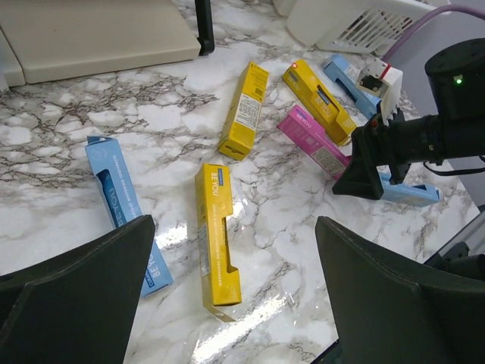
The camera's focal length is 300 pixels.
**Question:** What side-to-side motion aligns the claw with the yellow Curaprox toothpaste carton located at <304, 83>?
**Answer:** 11.1cm to the right

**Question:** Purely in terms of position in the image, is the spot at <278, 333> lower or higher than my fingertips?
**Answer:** lower

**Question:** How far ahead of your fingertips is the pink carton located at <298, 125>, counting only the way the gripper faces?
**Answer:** 28.7cm

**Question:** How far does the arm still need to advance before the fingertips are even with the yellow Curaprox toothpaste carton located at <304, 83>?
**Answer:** 38.7cm

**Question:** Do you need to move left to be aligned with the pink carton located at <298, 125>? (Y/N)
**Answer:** N

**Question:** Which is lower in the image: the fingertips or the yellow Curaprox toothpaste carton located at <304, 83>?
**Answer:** the fingertips

